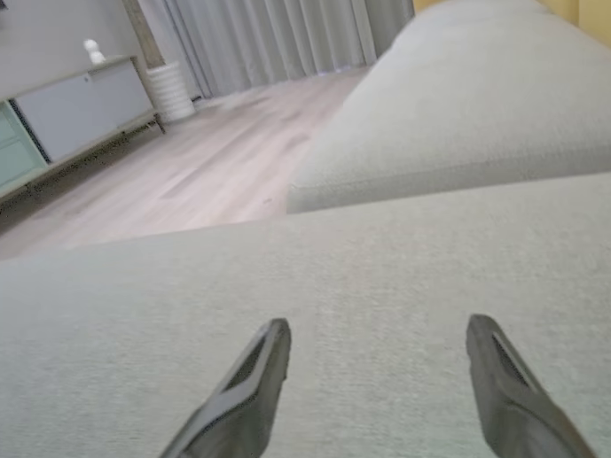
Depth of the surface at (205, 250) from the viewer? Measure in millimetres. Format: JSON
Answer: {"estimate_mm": 396}
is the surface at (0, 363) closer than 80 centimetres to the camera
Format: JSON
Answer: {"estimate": true}
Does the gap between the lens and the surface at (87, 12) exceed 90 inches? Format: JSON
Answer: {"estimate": true}
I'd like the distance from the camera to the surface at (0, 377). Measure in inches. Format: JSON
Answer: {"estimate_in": 12.0}
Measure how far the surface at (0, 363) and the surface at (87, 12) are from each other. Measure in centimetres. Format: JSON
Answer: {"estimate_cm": 340.2}
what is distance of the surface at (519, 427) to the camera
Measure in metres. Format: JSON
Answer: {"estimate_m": 0.069}
